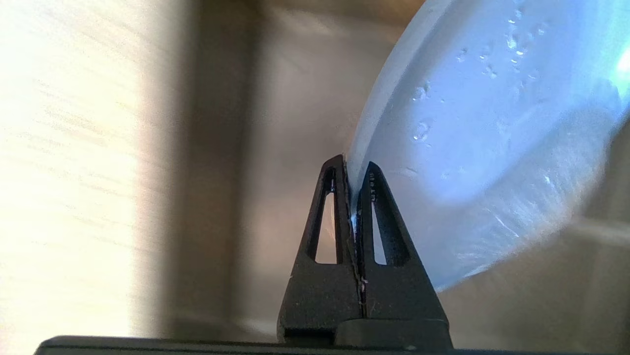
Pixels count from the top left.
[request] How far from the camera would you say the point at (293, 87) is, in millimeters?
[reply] 369mm
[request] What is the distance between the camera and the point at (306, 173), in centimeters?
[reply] 38.6cm
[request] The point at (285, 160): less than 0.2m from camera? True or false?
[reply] false
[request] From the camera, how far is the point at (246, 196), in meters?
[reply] 0.330m
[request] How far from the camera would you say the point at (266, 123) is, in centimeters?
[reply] 35.6cm
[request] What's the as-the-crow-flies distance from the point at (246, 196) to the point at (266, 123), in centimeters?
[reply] 8.5cm
